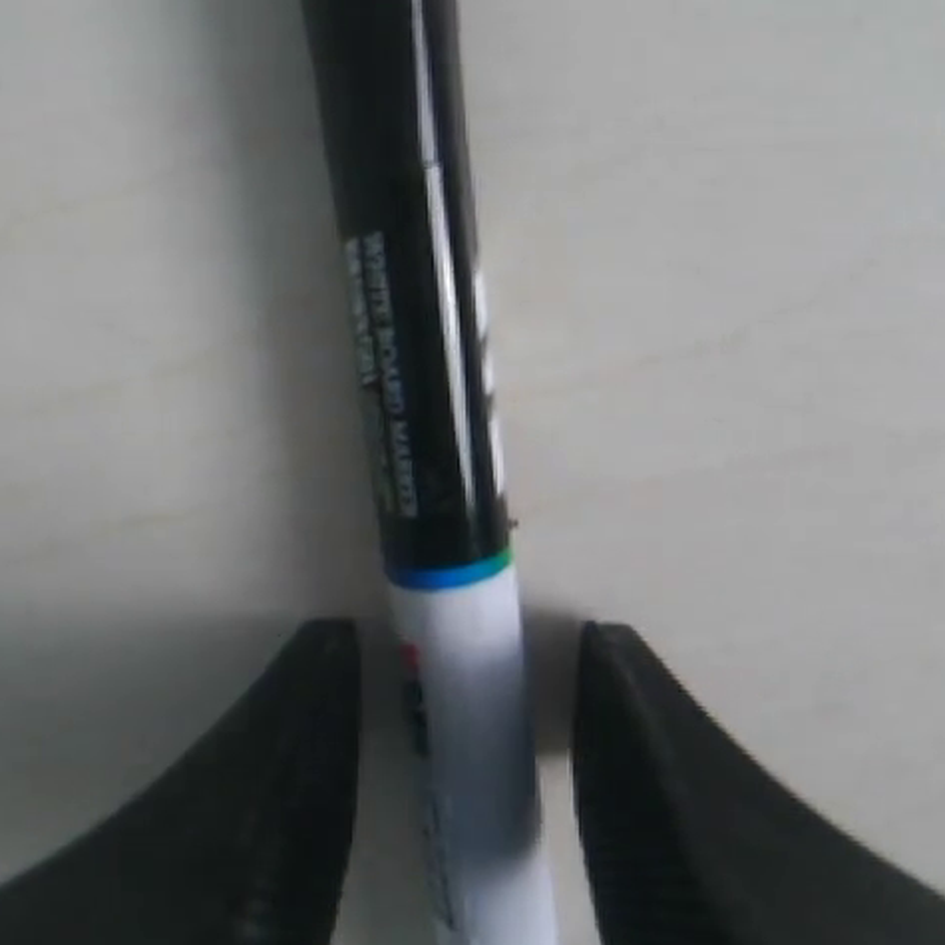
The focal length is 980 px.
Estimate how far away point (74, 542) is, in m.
0.118
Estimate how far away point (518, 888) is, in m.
0.112
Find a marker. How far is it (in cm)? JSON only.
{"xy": [384, 54], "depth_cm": 8.9}
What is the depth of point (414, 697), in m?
0.106
